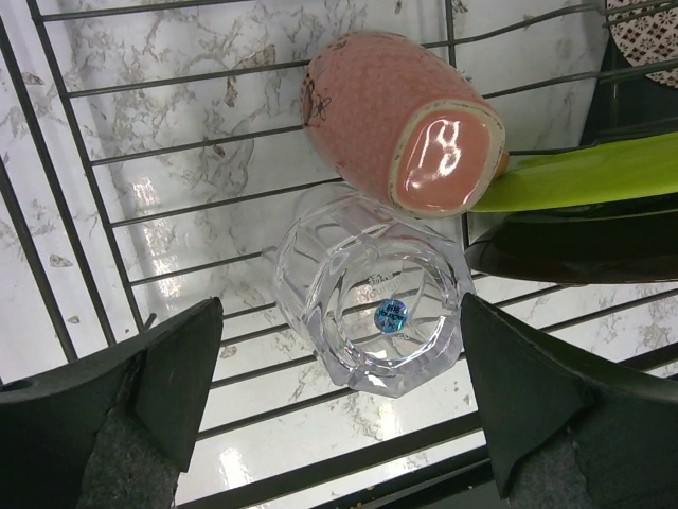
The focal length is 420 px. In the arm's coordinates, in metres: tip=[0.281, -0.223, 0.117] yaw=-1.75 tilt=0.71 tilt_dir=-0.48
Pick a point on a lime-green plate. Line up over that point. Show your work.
Lime-green plate: pixel (637, 169)
Going straight down, the gripper lands at: (340, 308)
Error right in the image ≈ 0.103 m
Error up in the image ≈ 0.049 m
Image right, in the arm's axes = (cos(yaw), sin(yaw)) = (cos(-1.75), sin(-1.75)) = (-0.178, -0.984)
Image up, in the arm's axes = (-sin(yaw), cos(yaw)) = (0.984, -0.178)
Move = error right × image right + error up × image up = 0.103 × (-0.178, -0.984) + 0.049 × (0.984, -0.178) = (0.030, -0.110) m
New position = tip + move = (0.281, -0.223) + (0.030, -0.110) = (0.311, -0.333) m
Distance to move = √(0.030² + (-0.110)²) = 0.114 m
Already lined up (within 0.02 m)? 0.114 ≥ 0.02, so no
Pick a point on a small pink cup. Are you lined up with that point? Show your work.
Small pink cup: pixel (404, 127)
Going straight down, the gripper lands at: (340, 308)
Error right in the image ≈ 0.019 m
Error up in the image ≈ 0.062 m
Image right, in the arm's axes = (cos(yaw), sin(yaw)) = (cos(-1.75), sin(-1.75)) = (-0.178, -0.984)
Image up, in the arm's axes = (-sin(yaw), cos(yaw)) = (0.984, -0.178)
Move = error right × image right + error up × image up = 0.019 × (-0.178, -0.984) + 0.062 × (0.984, -0.178) = (0.058, -0.030) m
New position = tip + move = (0.281, -0.223) + (0.058, -0.030) = (0.339, -0.253) m
Distance to move = √(0.058² + (-0.030)²) = 0.065 m
Lined up (within 0.02 m)? 0.065 ≥ 0.02, so no
